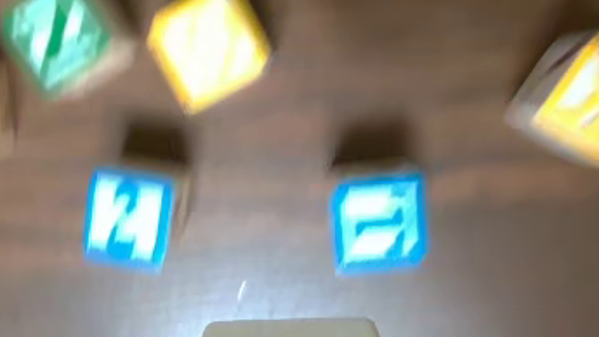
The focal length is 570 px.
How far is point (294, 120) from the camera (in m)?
0.218
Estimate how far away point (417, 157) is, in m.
0.218
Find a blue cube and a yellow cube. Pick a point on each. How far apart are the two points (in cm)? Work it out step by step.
Blue cube: pixel (381, 235), depth ≈ 19.4 cm
Yellow cube: pixel (207, 42), depth ≈ 18.5 cm
Difference across the image ≈ 8.7 cm
Depth difference = 19.4 - 18.5 = 0.9 cm
Total distance = √(difference across the image² + depth difference²) = √(8.7² + 0.9²) = 8.7 cm
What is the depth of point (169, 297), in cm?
23.5
